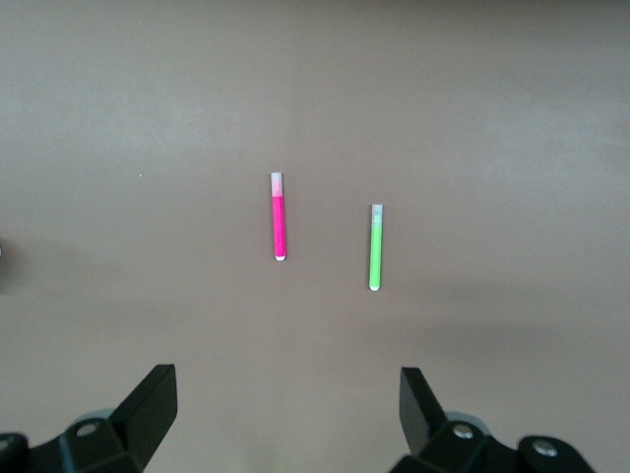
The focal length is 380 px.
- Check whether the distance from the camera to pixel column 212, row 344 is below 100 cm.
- yep
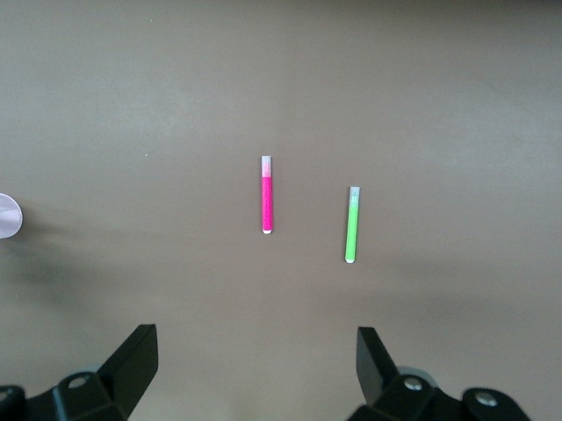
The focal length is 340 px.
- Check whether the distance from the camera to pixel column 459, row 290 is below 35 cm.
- nope
